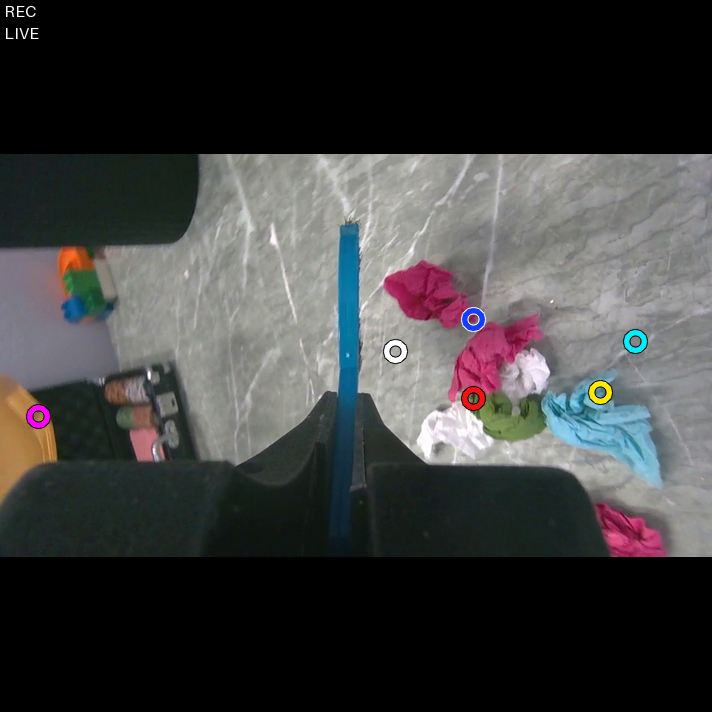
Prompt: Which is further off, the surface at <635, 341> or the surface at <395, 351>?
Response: The surface at <395, 351> is more distant.

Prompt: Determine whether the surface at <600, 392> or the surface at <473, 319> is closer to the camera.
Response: That's the surface at <600, 392>.

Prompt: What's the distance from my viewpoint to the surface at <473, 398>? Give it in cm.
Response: About 23.2 cm from the camera.

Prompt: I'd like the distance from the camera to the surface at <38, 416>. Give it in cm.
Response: 29.5 cm.

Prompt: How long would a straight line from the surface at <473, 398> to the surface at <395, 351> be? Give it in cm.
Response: They're about 8.2 cm apart.

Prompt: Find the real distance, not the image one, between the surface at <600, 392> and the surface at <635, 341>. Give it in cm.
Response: About 3.3 cm.

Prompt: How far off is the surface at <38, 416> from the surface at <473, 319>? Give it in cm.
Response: I'd say 35.2 cm.

